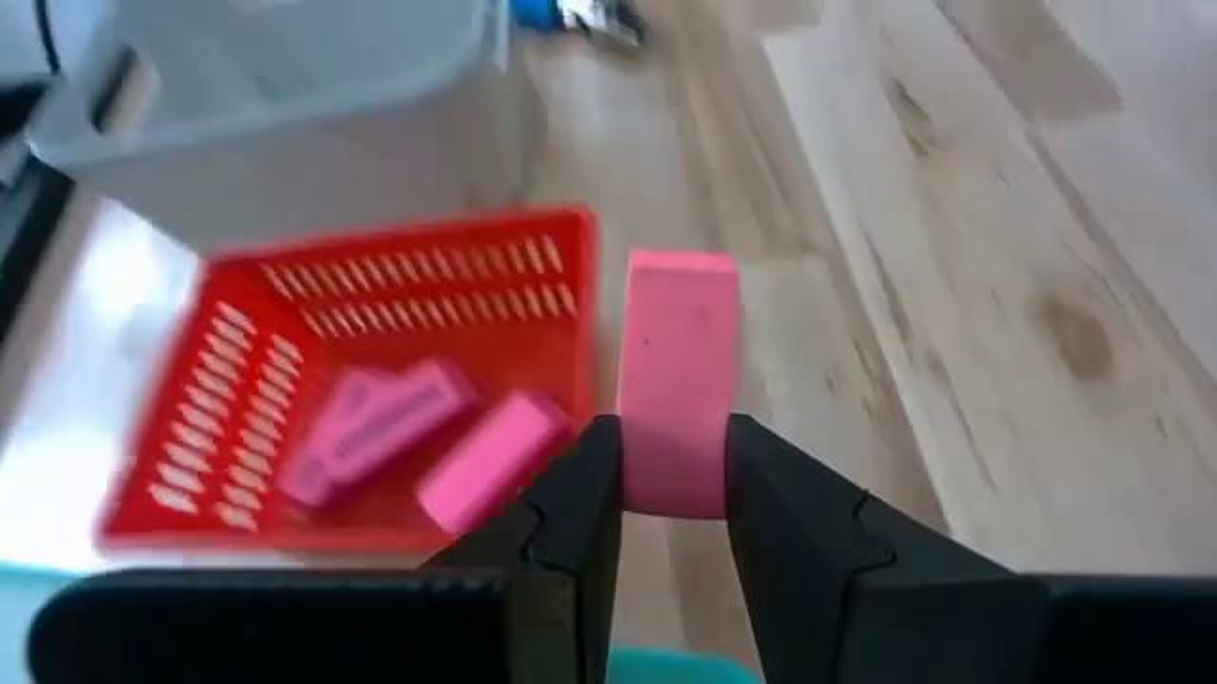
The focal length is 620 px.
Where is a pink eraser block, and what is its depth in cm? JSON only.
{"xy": [679, 361], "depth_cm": 10.8}
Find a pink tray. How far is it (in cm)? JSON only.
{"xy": [193, 498], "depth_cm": 20.8}
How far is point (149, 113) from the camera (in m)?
0.291
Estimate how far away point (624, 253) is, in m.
0.271
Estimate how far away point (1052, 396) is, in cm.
20.7
